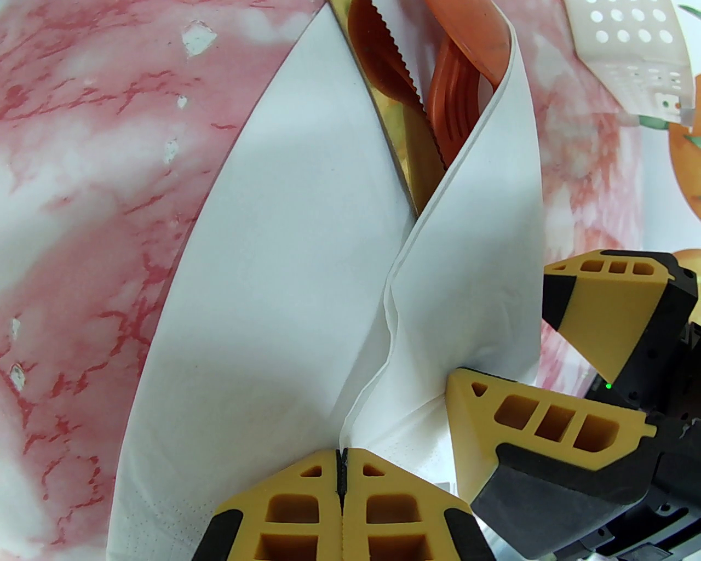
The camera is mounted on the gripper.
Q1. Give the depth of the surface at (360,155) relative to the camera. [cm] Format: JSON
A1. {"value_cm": 7.8}

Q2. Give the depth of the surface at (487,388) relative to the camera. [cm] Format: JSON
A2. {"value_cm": 9.3}

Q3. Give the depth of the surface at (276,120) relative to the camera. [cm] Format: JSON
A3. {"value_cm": 6.5}

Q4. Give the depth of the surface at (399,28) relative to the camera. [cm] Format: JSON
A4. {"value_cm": 7.6}

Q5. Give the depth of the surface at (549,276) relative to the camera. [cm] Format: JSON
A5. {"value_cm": 12.9}

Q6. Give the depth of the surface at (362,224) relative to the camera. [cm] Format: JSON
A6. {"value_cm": 8.1}

